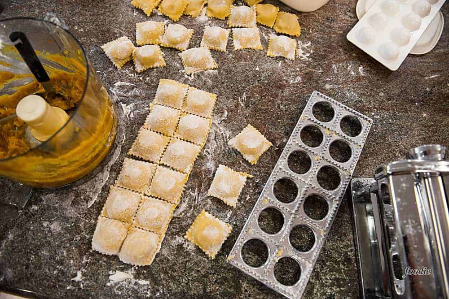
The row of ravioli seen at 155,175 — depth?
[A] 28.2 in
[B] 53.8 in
A
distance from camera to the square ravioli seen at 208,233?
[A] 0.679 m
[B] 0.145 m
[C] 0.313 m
A
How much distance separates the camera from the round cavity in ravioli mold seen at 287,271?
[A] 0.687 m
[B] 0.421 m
A
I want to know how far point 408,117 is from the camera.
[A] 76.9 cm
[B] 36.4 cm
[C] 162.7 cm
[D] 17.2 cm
A
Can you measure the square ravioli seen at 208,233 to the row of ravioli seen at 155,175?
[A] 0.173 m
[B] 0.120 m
B
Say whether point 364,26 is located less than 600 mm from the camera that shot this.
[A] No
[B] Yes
A
